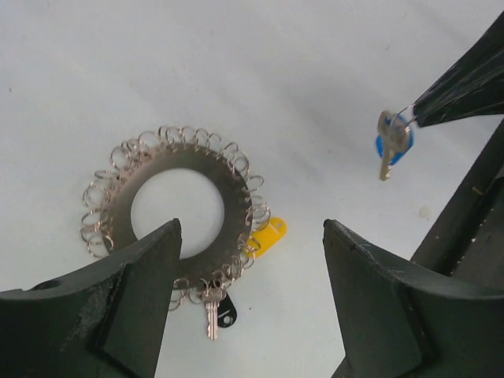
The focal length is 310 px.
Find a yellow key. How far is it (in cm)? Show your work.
Location: (268, 236)
Opposite edges: (254, 247), (285, 221)
Size in pixels = sqrt((285 - 254)^2 + (247 - 221)^2) = 40 px
Actual size: about 3.9 cm
Depth = focal length * actual size / size in pixels = 310 * 3.9 / 40 = 30.2 cm
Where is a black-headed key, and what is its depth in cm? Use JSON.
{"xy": [224, 311], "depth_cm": 27.5}
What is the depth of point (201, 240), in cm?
28.8
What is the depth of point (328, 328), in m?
0.286
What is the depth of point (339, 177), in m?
0.323
